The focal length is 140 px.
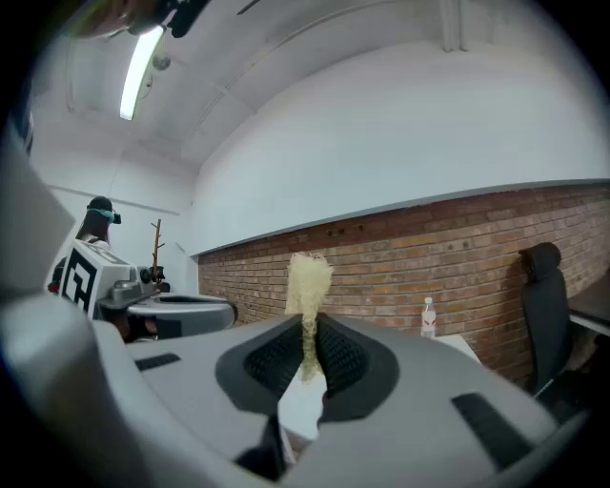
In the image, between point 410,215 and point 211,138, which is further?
point 211,138

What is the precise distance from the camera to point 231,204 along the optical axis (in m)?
1.32

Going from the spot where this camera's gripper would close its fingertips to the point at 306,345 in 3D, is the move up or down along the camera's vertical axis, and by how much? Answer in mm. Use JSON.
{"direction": "down", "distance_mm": 25}

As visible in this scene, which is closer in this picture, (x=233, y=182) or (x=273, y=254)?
(x=273, y=254)

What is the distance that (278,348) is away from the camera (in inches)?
2.66

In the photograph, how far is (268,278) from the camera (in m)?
1.12

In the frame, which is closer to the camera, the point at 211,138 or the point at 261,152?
the point at 261,152

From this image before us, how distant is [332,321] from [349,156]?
2.820 ft

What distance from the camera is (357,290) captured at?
76.2 centimetres

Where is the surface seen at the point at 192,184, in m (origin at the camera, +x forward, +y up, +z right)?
(2.214, 1.165, -2.287)

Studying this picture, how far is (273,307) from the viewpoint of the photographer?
1.06 meters

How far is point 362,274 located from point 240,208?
3.722 feet

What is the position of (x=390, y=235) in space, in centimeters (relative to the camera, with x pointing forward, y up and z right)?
(70.6, 4.4, 43.0)

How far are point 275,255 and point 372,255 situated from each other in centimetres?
70.8

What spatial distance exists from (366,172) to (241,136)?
69.48 inches

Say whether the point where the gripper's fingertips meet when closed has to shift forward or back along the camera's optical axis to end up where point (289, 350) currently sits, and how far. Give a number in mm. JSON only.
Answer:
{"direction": "back", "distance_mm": 29}

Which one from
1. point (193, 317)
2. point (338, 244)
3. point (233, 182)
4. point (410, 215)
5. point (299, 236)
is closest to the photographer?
point (193, 317)

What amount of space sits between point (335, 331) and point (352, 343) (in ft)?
0.05

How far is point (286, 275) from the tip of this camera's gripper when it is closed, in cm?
95.4

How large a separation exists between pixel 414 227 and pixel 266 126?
1634 millimetres

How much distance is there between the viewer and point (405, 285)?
0.64 metres

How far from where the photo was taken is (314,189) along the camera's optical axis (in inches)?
32.04

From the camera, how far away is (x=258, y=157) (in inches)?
46.40

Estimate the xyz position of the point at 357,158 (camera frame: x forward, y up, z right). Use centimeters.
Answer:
(69.2, 46.6, 26.3)

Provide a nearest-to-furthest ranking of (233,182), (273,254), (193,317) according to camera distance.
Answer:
(193,317) → (273,254) → (233,182)

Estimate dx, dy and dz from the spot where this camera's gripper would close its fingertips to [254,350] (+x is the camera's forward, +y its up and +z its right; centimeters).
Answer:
(-5.5, 0.7, -1.7)

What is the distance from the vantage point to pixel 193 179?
224.4cm
